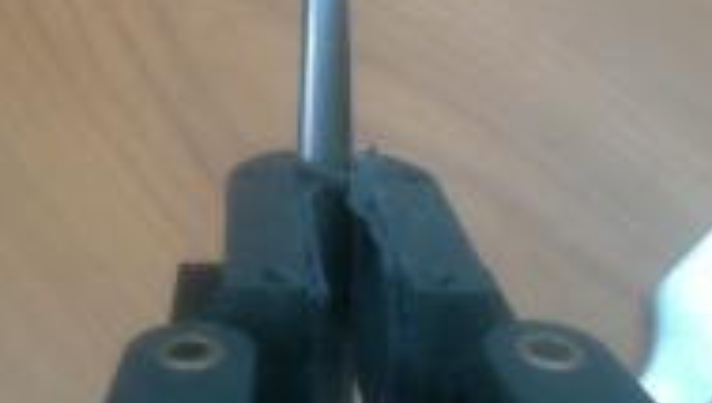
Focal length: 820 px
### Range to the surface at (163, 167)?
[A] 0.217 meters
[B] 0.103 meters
[A] 0.217 meters

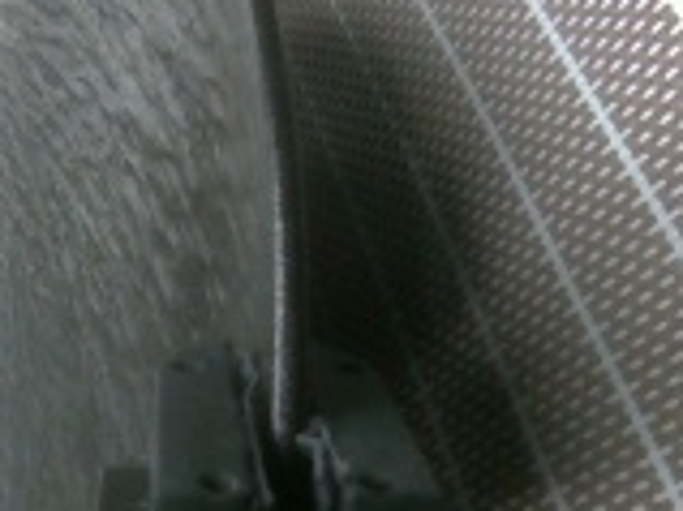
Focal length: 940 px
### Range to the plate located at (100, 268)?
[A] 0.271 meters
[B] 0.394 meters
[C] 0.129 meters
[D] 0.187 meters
[D] 0.187 meters

